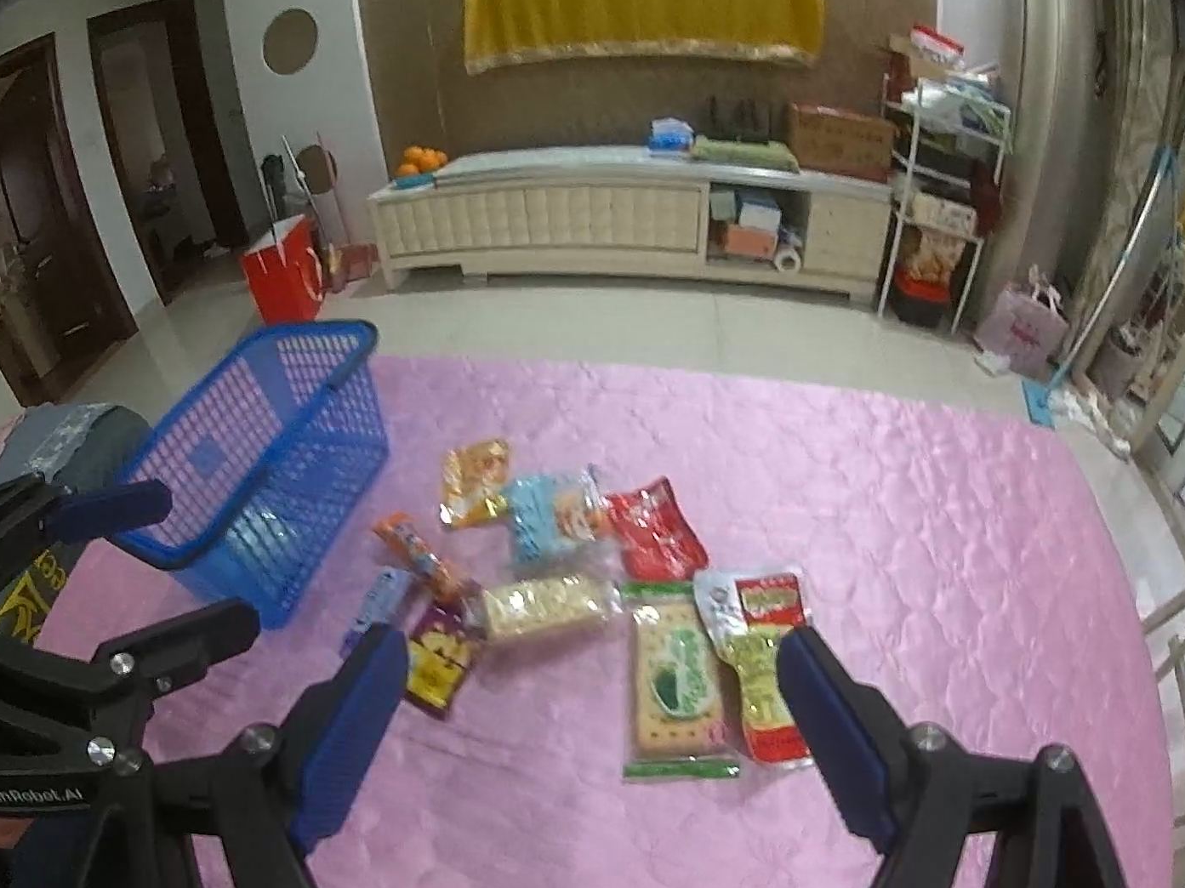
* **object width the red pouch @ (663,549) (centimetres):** 5.4
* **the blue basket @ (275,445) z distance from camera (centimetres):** 30.6
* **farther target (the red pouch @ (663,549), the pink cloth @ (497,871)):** red pouch
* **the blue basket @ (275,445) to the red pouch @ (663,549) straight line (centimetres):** 28.8
